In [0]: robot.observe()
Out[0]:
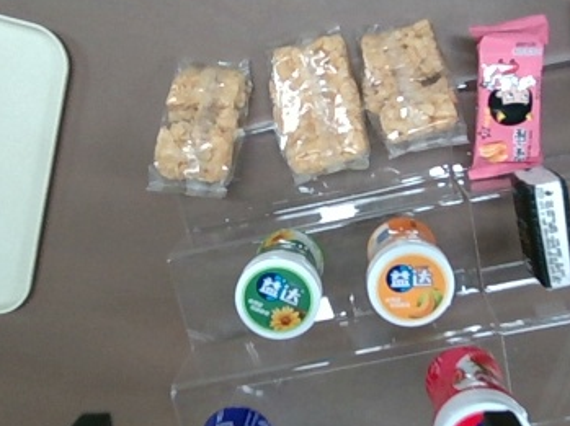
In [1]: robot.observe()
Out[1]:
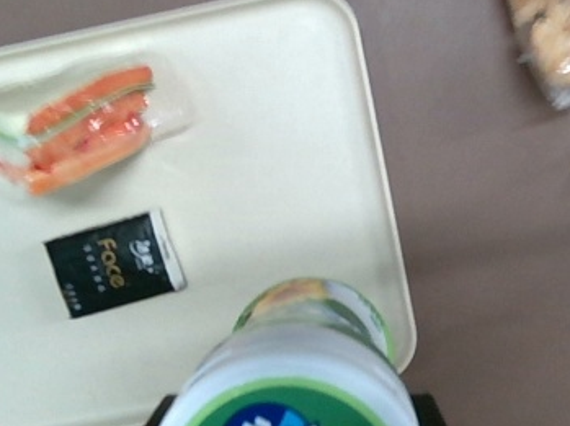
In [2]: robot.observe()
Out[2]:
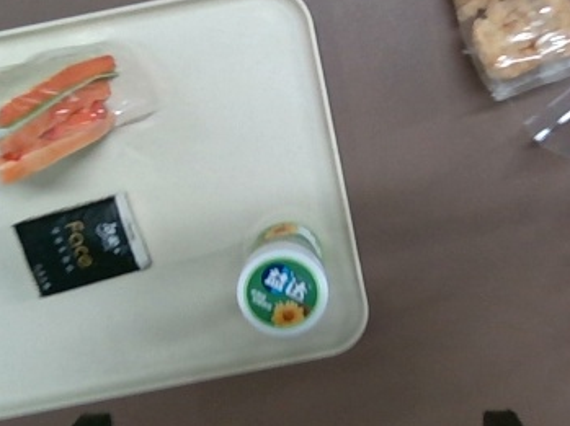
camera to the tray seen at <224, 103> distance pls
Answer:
438 mm
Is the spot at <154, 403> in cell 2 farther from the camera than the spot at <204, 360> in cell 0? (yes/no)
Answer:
No
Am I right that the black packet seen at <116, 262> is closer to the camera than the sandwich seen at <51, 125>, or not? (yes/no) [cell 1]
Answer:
No
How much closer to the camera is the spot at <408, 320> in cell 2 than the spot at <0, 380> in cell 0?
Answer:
163 mm
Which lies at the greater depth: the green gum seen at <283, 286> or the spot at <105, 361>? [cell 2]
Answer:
The spot at <105, 361>
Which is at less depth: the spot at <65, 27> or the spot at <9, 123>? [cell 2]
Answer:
The spot at <9, 123>
